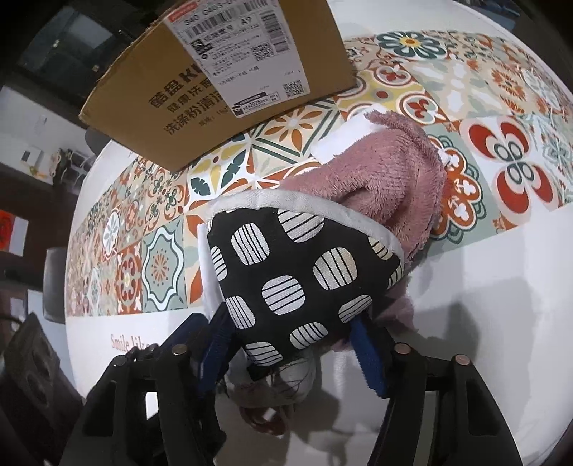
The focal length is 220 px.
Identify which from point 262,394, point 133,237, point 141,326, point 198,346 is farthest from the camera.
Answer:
point 133,237

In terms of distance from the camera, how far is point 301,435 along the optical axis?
0.405 feet

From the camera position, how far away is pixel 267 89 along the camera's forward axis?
0.155m

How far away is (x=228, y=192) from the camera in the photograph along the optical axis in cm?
19.5

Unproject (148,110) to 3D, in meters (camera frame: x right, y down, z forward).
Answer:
(-0.127, -0.122, 0.139)

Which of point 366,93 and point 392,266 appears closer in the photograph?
point 392,266

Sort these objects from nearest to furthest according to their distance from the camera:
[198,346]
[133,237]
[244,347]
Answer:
1. [198,346]
2. [244,347]
3. [133,237]

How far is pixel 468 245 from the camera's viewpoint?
0.359ft

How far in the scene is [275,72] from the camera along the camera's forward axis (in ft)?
0.458

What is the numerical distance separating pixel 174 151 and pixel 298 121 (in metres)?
0.135

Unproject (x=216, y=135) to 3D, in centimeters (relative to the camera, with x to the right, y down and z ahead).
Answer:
(-7.5, -11.4, 19.7)

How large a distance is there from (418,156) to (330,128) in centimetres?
9.2

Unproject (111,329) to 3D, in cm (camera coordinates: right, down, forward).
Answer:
(-29.3, 13.6, 25.5)

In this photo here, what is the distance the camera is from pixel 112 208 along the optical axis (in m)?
0.325

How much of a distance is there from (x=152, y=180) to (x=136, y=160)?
12.3 cm

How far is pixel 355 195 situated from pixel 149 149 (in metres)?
0.215

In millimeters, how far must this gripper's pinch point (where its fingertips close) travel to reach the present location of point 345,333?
39

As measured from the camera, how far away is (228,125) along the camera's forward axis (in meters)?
0.189

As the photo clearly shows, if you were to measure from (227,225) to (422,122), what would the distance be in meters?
0.169

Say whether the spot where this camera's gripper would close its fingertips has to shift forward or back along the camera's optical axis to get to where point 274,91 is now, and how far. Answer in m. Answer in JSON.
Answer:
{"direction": "forward", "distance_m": 0.030}

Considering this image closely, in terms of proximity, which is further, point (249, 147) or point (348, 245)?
point (249, 147)

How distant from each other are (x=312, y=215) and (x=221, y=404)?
0.182m

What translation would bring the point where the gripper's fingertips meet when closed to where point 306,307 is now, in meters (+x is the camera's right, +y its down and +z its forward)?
(0.006, -0.012, -0.041)

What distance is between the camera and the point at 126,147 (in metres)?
0.169

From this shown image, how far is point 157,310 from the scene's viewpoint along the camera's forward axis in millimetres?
208

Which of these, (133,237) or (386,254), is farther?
(133,237)

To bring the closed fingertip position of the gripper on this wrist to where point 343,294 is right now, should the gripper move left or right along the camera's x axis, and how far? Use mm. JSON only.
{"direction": "right", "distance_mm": 20}
